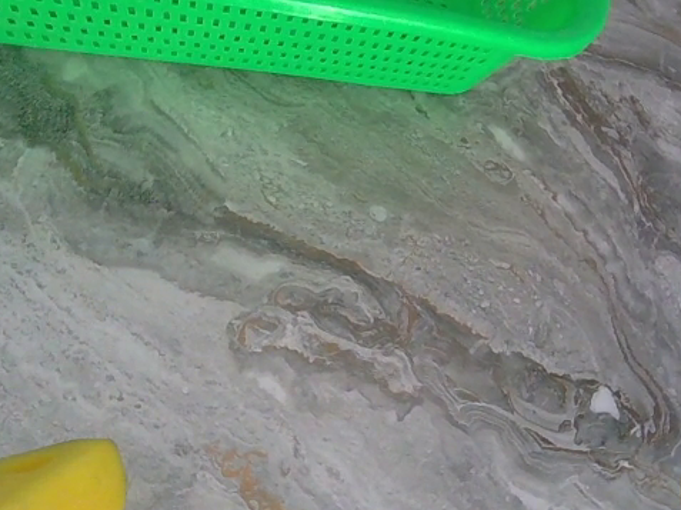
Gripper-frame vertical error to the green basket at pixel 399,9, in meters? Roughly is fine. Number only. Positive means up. 0.07
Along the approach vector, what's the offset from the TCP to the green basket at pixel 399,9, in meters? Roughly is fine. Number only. 0.21
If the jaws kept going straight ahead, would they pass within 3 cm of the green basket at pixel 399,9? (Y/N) N.
